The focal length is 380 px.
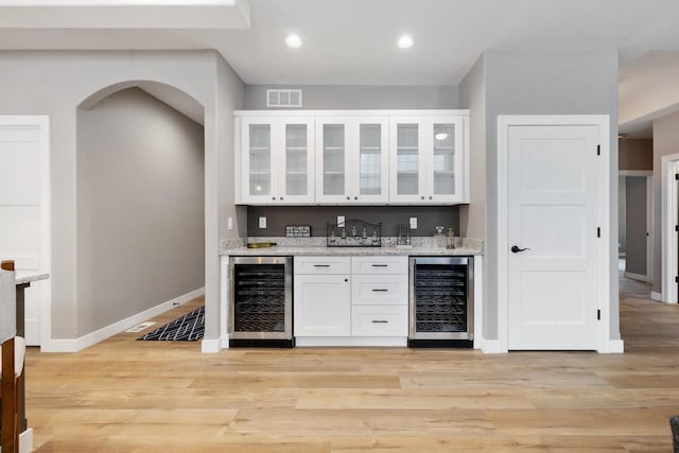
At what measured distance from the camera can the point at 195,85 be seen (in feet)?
11.5

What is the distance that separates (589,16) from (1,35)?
4759 mm

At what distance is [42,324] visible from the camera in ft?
11.4

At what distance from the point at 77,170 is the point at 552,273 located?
14.6ft

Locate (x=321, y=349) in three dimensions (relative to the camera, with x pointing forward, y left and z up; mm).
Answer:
(3588, 164, -1153)

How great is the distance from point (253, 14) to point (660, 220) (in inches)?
248

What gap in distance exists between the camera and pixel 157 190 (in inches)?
191

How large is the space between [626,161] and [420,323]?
6.35 metres

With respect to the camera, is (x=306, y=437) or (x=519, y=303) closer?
(x=306, y=437)

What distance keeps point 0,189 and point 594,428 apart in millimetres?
4991

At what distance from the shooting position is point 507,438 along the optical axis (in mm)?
2086

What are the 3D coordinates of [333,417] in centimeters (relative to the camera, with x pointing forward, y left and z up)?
(232, 4, -116)

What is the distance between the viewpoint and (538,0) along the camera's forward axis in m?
2.77

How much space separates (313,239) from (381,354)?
4.94 feet

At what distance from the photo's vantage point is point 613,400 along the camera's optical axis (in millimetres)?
2533

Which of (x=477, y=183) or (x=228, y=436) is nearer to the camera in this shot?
(x=228, y=436)

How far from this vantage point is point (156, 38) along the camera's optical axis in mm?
3236

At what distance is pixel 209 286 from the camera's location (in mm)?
3518

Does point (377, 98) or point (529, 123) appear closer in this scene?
point (529, 123)

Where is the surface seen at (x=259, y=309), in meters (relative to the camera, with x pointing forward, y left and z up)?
(3.65, 0.76, -0.79)

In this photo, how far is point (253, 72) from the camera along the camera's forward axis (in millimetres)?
3967
